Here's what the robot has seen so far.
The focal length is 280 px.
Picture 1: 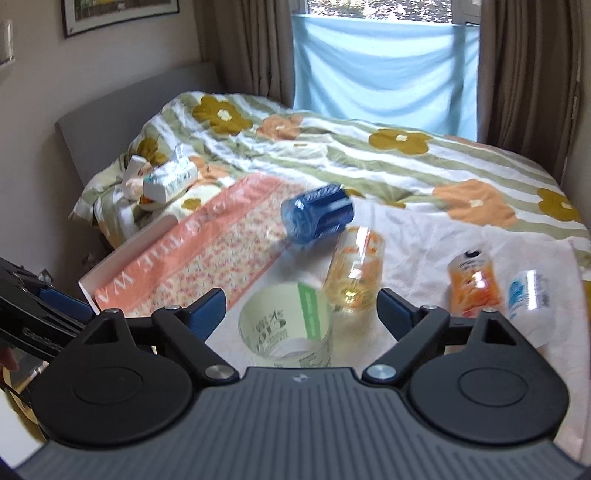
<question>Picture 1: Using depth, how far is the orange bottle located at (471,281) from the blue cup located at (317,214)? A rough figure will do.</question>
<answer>about 8 inches</answer>
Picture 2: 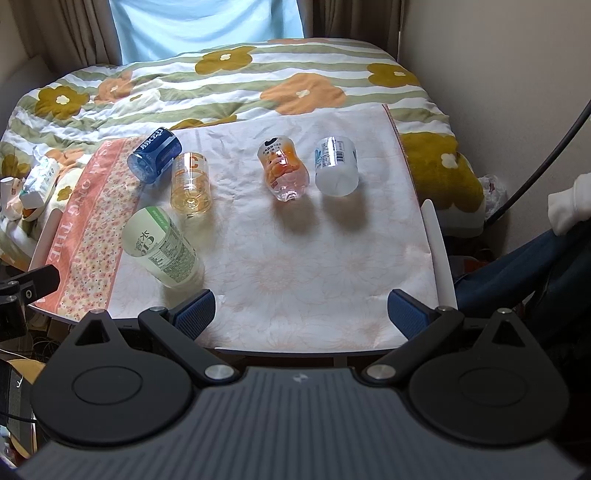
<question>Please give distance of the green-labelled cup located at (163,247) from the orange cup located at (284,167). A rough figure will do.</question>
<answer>about 7 inches</answer>
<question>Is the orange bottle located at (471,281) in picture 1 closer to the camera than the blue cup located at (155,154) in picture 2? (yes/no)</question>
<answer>yes</answer>
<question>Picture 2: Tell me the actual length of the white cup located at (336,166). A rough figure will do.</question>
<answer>about 4 inches</answer>
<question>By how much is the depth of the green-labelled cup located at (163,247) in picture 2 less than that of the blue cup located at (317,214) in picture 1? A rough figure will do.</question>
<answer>4 inches</answer>
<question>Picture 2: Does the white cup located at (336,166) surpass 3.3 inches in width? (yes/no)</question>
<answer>no</answer>
